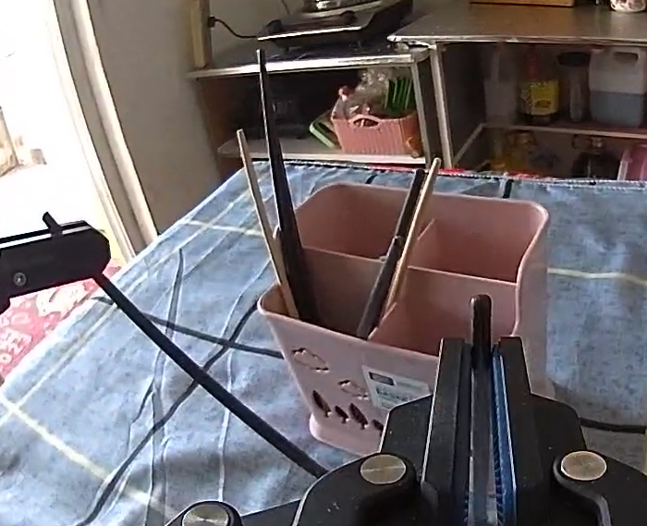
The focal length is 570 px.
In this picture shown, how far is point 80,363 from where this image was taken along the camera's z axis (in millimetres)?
494

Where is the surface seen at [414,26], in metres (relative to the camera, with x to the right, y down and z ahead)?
(0.201, -0.566, 1.272)

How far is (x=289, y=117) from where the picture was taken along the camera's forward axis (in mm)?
1593

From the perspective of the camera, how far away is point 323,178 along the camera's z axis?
678 millimetres

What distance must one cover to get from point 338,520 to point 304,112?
61.65 inches

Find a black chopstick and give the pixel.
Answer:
[201, 374]

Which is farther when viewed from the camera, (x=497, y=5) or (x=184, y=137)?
(x=184, y=137)

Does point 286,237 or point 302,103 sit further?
point 302,103

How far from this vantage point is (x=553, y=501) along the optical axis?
0.235 feet

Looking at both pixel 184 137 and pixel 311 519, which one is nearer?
pixel 311 519

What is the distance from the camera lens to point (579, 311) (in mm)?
397

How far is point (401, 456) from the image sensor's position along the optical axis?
8.4 centimetres

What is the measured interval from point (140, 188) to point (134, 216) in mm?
115

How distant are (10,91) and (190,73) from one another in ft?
8.349

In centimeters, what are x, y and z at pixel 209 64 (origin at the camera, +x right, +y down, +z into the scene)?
(-34.9, -55.2, 155.0)

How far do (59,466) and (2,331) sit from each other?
5.907ft

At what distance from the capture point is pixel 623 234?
1.503 feet

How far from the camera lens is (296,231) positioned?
0.333 m
